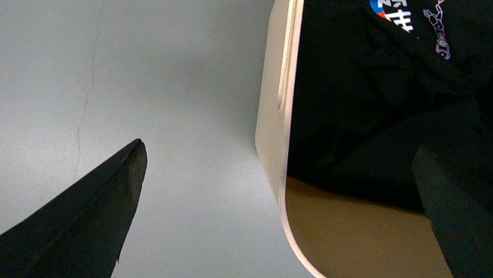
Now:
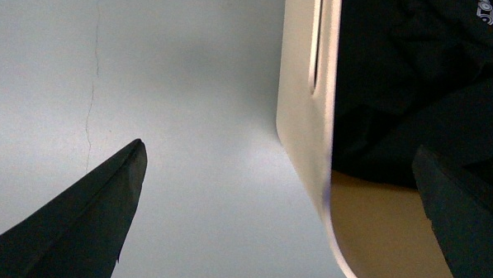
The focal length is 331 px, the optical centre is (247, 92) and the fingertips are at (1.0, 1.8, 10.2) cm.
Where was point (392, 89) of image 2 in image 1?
[358, 112]
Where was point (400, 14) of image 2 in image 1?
[368, 46]
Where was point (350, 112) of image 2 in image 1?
[321, 130]
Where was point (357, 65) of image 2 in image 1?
[326, 89]
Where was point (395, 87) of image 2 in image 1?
[361, 110]
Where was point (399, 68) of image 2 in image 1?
[365, 93]
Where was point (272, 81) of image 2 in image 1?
[253, 99]
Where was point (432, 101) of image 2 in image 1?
[393, 124]
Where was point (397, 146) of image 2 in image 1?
[360, 163]
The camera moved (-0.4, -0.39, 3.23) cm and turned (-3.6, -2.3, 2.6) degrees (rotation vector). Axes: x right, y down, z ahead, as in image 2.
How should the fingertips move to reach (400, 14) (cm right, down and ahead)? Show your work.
Same point in image 1: (368, 46)
Lens distortion: small
Corrected for the turn = (368, 46) rotated by (3.6, 2.3, -2.6) degrees = (382, 18)
Parallax in x = 382 - 400 = -18 px
Pixels from centre = 382 - 247 = 135 px
Depth = (focal length × move right - pixels from centre × move ahead) / parallax = (331 × (-0.4) - 135 × 3.23) / (-18) = (-132.4 - 436.05) / (-18) = -568.45 / (-18) = 31.6 cm
Right of the camera ≈ 14.8 cm
Down from the camera ≈ -7.5 cm
From the fingertips = (right, down, depth) - fingertips = (14.8, -7.5, 31.6) - (1.0, 1.8, 10.2) = (13.8, -9.3, 21.4) cm
Would closing now pinch that exact spot? no
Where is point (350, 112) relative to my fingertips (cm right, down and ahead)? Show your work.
Same point in image 1: (321, 130)
Lens distortion: small
Corrected for the turn = (321, 130) rotated by (3.6, 2.3, -2.6) degrees = (336, 106)
Parallax in x = 336 - 350 = -14 px
Pixels from centre = 336 - 247 = 89 px
Depth = (focal length × move right - pixels from centre × move ahead) / parallax = (331 × (-0.4) - 89 × 3.23) / (-14) = (-132.4 - 287.47) / (-14) = -419.87 / (-14) = 30.0 cm
Right of the camera = (x - centre x) × depth / focal length = (350 - 247) × 30.0 / 331 = 9.3 cm
Down from the camera = (y - centre y) × depth / focal length = (112 - 92) × 30.0 / 331 = 1.8 cm
From the fingertips = (right, down, depth) - fingertips = (9.3, 1.8, 30.0) - (1.0, 1.8, 10.2) = (8.3, 0.0, 19.8) cm
Would closing now pinch that exact spot? no
